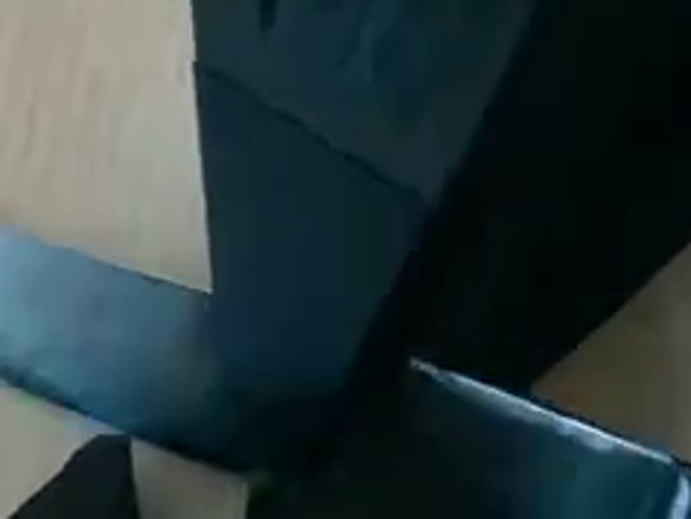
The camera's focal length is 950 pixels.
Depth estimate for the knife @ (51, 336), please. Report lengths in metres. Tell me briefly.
0.107 metres.

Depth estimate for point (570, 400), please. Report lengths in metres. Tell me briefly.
0.118 metres.

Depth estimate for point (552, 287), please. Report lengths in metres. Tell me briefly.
0.110 metres.

